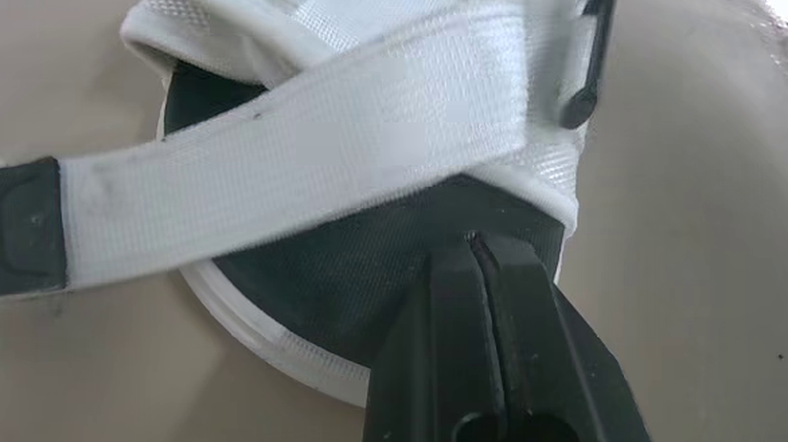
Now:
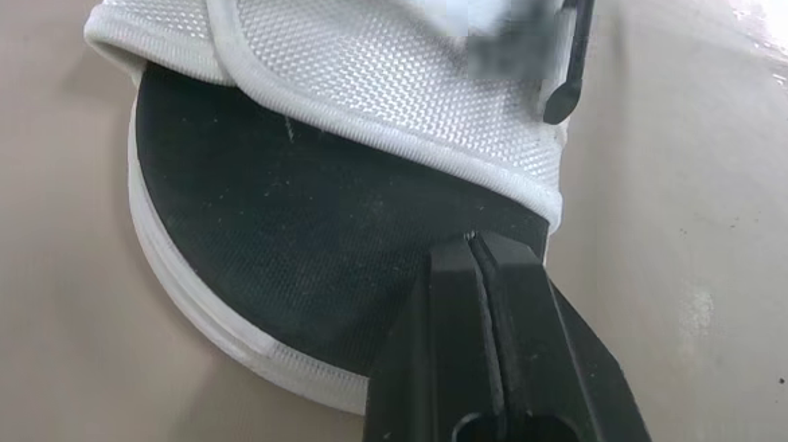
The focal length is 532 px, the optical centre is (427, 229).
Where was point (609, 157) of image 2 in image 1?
[608, 142]
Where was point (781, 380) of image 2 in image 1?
[781, 356]
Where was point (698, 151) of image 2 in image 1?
[696, 133]
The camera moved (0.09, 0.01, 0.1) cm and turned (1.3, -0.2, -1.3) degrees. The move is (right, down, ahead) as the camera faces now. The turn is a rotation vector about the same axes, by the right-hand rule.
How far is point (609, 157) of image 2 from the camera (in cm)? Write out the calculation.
In image 1: (608, 142)
Lens distortion: small
Corrected for the turn = (608, 142) rotated by (-1.3, 0.2, 1.3) degrees = (611, 158)
Disparity in x = 611 - 609 = 2 px, too small to triangulate
Depth ≈ 17.8 cm
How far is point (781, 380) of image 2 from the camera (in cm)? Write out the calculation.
In image 1: (781, 356)
Lens distortion: small
Corrected for the turn = (781, 356) rotated by (-1.3, 0.2, 1.3) degrees = (783, 377)
Disparity in y = 377 - 380 = -3 px, too small to triangulate
Depth ≈ 13.2 cm
